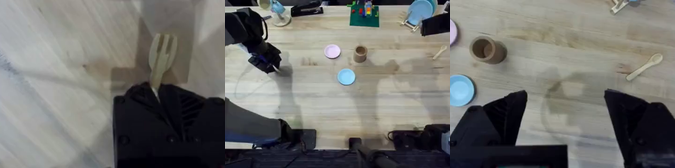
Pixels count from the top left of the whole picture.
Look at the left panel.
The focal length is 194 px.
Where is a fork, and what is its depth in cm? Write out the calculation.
Position in the image: (161, 56)
Opposite edges: (148, 62), (170, 68)
Apparent span = √((170 − 148)² + (68 − 62)²) = 23 px
Physical span ≈ 2.3 cm
Depth = focal length × physical span ÷ apparent span = 194 × 2.3 ÷ 23 = 19.4 cm
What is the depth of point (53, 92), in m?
0.215
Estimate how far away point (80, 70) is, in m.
0.203
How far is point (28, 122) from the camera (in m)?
0.232
